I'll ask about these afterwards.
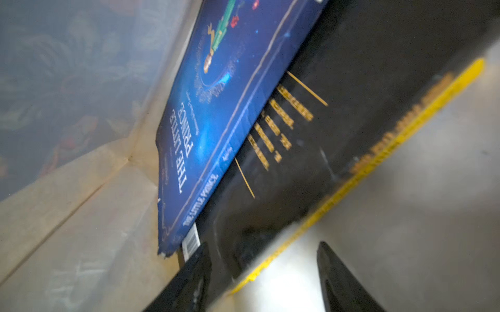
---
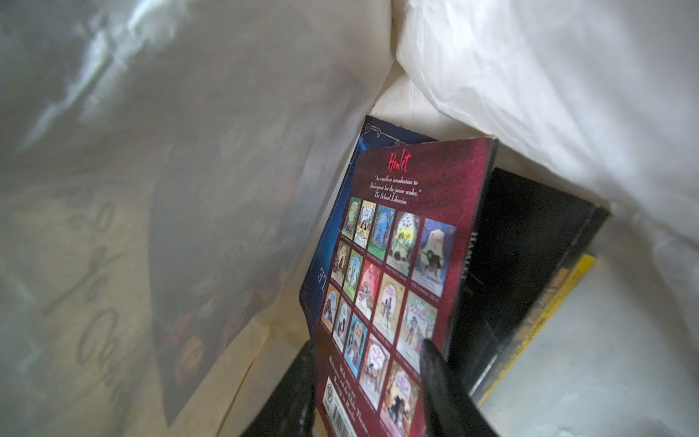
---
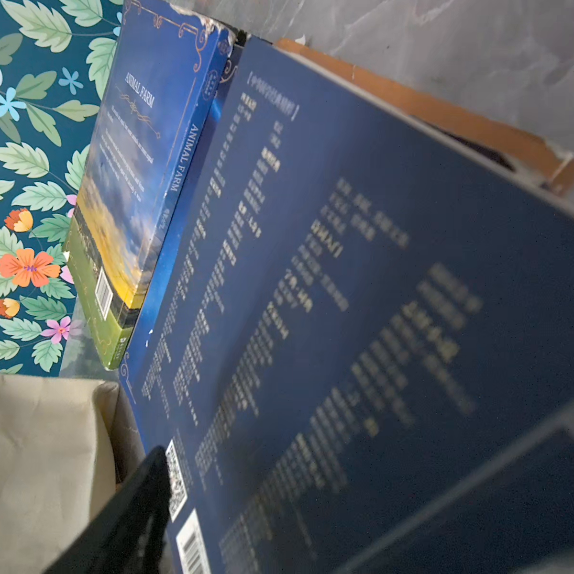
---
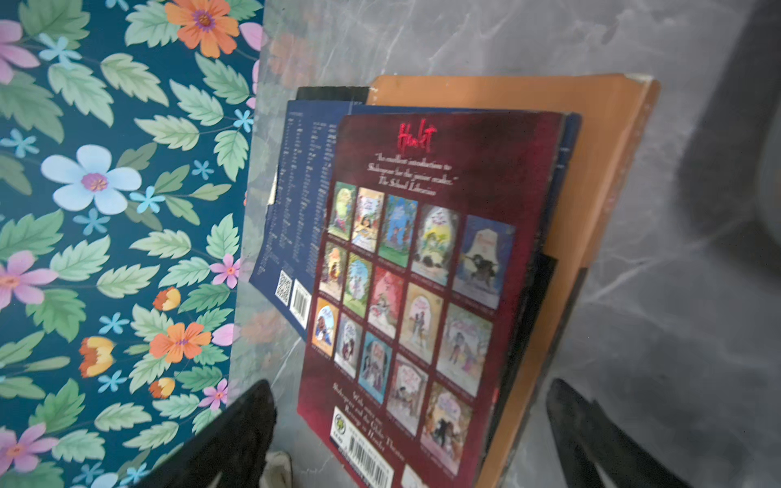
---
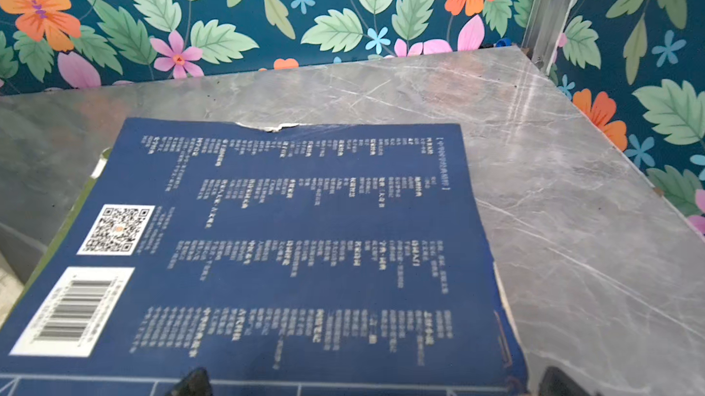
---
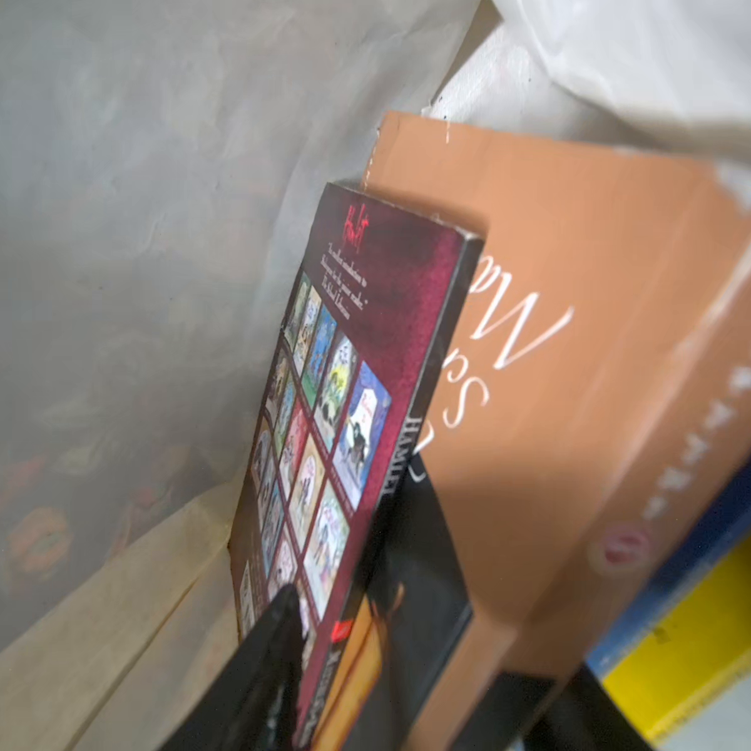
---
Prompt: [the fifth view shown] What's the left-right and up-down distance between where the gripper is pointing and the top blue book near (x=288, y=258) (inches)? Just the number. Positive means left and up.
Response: [+1.3, +0.2]

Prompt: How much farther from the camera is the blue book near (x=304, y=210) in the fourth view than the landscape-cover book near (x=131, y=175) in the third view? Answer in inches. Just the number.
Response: 1.9

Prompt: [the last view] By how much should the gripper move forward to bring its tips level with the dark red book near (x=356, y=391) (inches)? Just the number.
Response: 1.2

